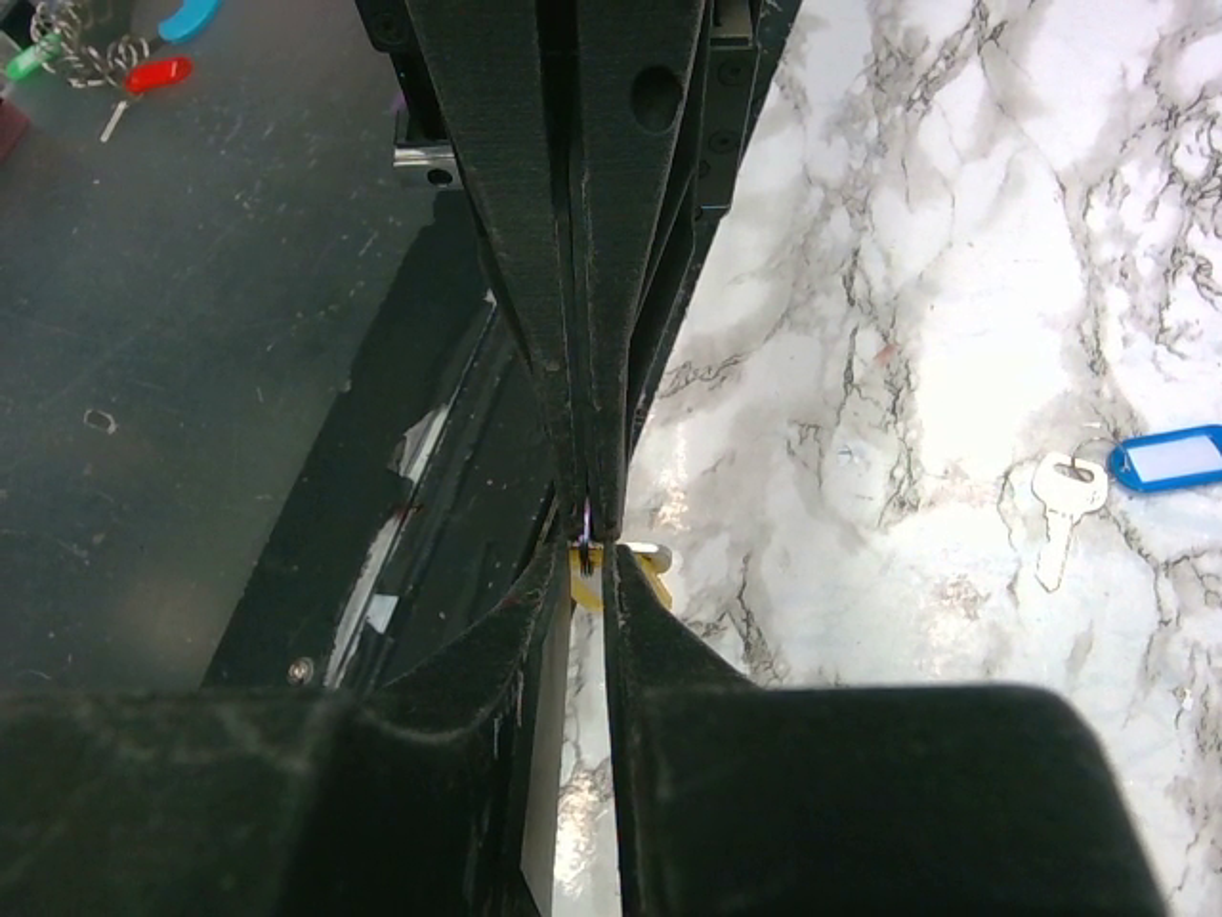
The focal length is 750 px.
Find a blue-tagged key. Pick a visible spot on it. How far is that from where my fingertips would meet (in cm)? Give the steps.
Where the fingertips would meet: pixel (585, 562), depth ≈ 14.9 cm
Blue-tagged key: pixel (1186, 457), depth ≈ 27.5 cm
Ahead = object depth - fingertip depth = 27.5 - 14.9 = 12.6 cm
Right of the fingertips ≈ 21.8 cm
Down from the fingertips ≈ -2.2 cm
Distance = √(ahead² + right² + down²) = √(12.6² + 21.8² + (-2.2)²) = 25.3 cm
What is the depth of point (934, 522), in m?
0.29
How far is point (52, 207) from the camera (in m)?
0.47
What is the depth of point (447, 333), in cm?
37.1
